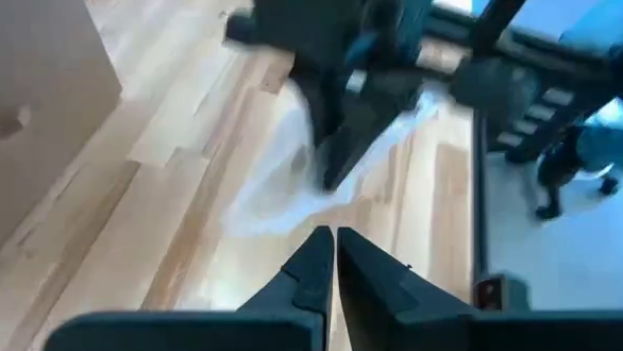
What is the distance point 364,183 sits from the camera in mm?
416

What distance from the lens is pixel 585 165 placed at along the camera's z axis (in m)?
1.251

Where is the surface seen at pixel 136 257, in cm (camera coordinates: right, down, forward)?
(-16.9, 8.0, 32.6)

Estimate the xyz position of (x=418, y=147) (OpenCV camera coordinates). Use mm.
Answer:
(141, -37, 459)

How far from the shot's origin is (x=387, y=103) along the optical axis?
187 millimetres

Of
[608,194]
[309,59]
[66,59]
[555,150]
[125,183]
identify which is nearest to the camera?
[309,59]

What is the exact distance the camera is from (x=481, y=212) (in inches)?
16.66

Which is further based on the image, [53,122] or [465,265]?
[465,265]

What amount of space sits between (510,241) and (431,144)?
3.553ft

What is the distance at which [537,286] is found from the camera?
4.056 ft

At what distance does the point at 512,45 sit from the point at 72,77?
2.037 ft

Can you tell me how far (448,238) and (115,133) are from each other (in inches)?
15.79

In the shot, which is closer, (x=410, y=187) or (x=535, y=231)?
(x=410, y=187)

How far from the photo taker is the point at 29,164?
30.7 centimetres

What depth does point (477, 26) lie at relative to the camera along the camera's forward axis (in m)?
0.554

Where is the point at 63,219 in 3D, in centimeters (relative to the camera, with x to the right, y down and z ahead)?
(-24.5, 4.4, 33.2)

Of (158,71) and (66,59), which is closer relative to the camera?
(66,59)

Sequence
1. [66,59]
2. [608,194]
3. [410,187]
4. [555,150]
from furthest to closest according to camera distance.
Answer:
[608,194], [555,150], [410,187], [66,59]

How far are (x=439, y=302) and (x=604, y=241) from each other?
1.770 meters

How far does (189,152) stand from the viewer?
39.5cm

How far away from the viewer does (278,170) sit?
403 millimetres

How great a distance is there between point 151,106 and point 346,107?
0.305 m

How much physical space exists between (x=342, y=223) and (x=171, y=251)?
0.593 ft
